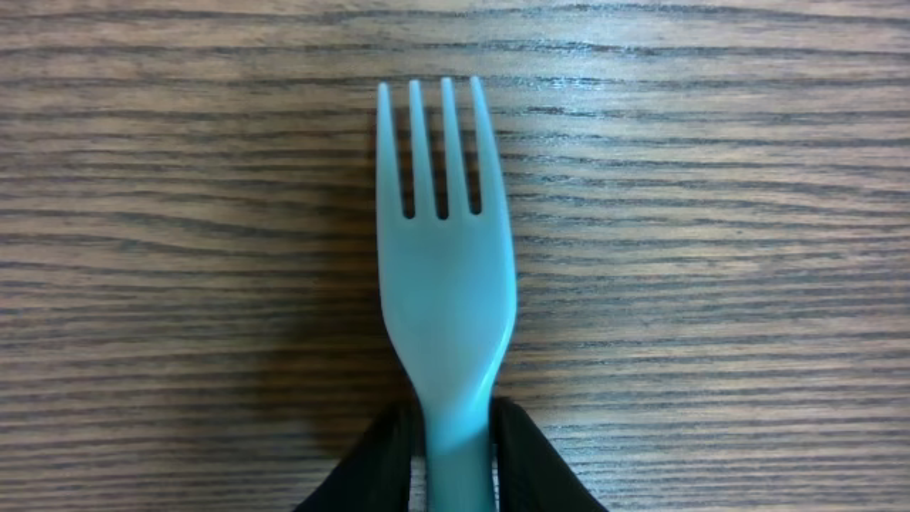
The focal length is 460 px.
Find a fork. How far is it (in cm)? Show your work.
Pixel: (447, 256)
Opposite edges: (381, 301), (516, 291)
Size in pixels = sqrt((516 - 381)^2 + (301 - 291)^2) = 135 px
True size ≈ 2.5 cm
Depth = focal length * true size / size in pixels = 460 * 2.5 / 135 = 8.5 cm
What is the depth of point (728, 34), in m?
0.084
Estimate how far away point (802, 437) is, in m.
0.098
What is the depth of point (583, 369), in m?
0.095
